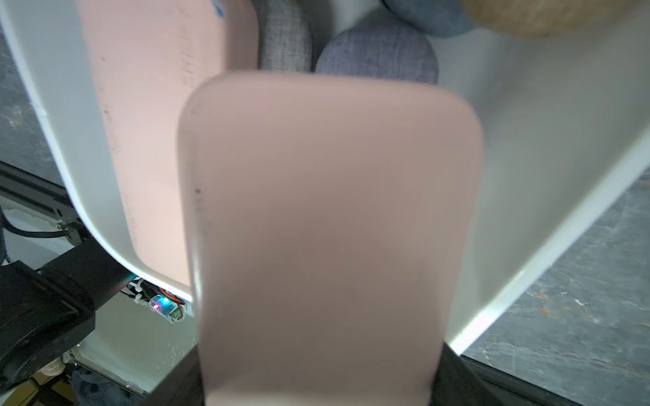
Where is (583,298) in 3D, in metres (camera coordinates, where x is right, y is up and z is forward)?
(0.180, -0.062, 0.168)

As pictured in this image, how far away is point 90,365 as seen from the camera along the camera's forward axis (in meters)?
0.544

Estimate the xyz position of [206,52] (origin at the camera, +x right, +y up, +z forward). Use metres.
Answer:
(-0.047, 0.056, 0.091)

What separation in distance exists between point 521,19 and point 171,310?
14.55 inches

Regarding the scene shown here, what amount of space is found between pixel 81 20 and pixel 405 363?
17.2 cm

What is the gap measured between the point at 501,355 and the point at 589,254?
0.111 m

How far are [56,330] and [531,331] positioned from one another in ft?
1.305

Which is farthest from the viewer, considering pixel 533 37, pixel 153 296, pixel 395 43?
pixel 153 296

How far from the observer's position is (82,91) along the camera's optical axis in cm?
13.1

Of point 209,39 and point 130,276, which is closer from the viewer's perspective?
point 209,39

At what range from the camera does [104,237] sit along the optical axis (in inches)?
6.36

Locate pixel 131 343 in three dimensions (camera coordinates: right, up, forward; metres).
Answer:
(-0.351, -0.237, 0.412)

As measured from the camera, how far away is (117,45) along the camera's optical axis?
0.318ft

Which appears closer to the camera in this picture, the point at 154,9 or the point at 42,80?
the point at 154,9

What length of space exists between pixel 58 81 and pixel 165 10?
91 mm

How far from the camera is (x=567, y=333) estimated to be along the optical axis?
0.184 meters

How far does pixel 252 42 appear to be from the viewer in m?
0.106

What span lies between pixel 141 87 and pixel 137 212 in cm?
7.7

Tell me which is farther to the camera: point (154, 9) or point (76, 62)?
point (76, 62)

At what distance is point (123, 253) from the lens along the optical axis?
0.166 m

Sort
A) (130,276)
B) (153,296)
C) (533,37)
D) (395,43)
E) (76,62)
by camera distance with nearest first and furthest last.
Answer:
(533,37) < (395,43) < (76,62) < (130,276) < (153,296)

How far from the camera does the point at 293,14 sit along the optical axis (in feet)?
0.354

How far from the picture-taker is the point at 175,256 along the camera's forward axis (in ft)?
0.503
